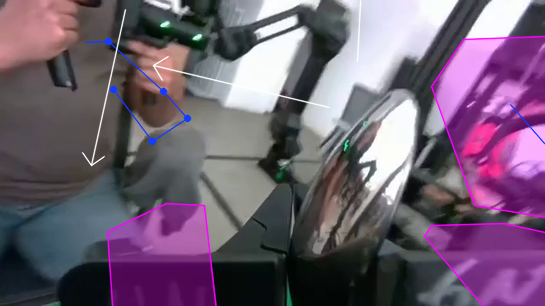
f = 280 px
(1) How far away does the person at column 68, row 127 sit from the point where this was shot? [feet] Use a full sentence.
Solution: Measured from the camera, the person at column 68, row 127 is 1.8ft away.
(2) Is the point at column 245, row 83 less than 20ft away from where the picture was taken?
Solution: yes
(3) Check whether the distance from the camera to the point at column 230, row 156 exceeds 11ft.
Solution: no
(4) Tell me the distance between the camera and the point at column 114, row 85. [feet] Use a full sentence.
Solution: Seen from the camera, the point at column 114, row 85 lies at a depth of 1.9ft.
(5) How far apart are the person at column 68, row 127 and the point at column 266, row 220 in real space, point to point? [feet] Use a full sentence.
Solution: In the real scene, the person at column 68, row 127 and the point at column 266, row 220 are separated by 2.0ft, point to point.
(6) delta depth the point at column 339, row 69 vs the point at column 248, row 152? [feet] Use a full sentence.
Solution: The difference in camera distance, the point at column 339, row 69 minus the point at column 248, row 152, is 3.2ft.
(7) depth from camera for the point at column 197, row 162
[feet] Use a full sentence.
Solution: The point at column 197, row 162 is at a depth of 2.2ft.
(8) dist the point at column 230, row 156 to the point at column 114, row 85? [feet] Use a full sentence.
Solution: Measured in 3D, the distance from the point at column 230, row 156 to the point at column 114, row 85 is 6.2ft.
